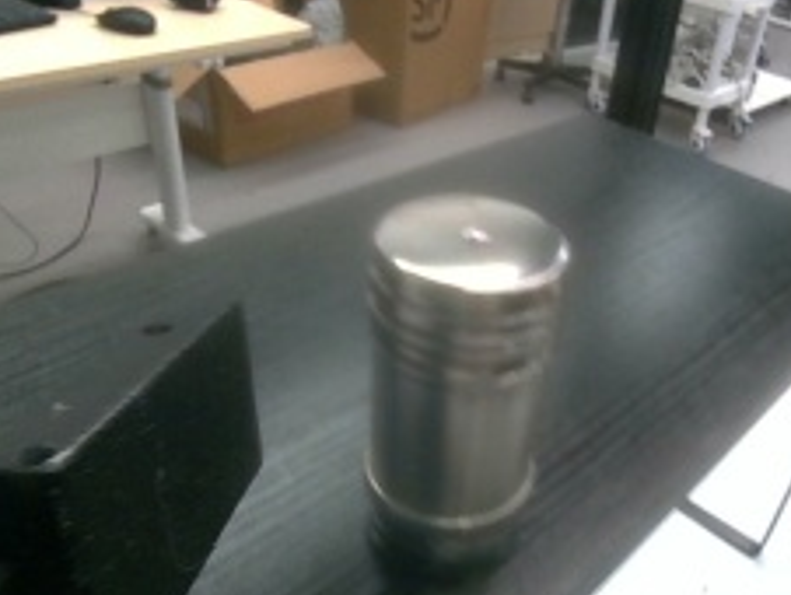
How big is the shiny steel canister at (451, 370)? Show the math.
True size ≈ 8.6 cm
Edges: (422, 560), (478, 197)
Size in the image = √((478 - 422)² + (560 - 197)²) = 367 px
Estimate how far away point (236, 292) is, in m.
0.267
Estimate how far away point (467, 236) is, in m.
0.157
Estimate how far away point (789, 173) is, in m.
2.722
